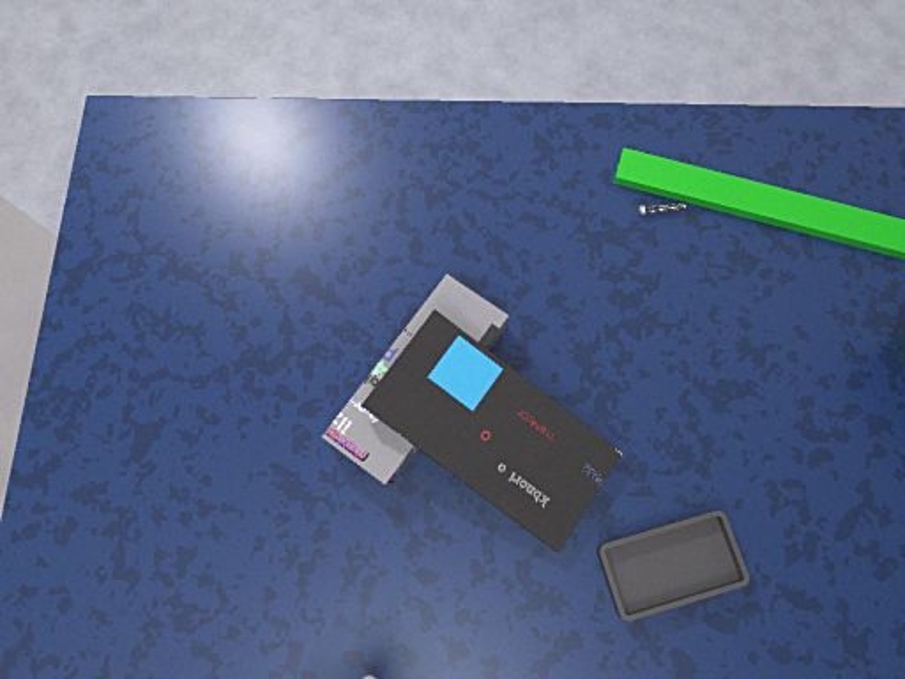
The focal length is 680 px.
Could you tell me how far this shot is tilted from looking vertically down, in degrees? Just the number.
16

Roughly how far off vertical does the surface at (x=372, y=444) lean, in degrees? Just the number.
90

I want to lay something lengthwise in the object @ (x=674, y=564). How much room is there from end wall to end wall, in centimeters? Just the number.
7.5

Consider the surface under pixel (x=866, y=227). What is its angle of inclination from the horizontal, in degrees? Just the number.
0

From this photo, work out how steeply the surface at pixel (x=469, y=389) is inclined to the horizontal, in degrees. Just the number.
13

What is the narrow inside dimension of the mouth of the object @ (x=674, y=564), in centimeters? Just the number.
3.9

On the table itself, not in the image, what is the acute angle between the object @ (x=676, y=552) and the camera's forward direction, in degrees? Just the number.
79

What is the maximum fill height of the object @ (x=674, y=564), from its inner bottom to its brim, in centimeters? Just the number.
0.8

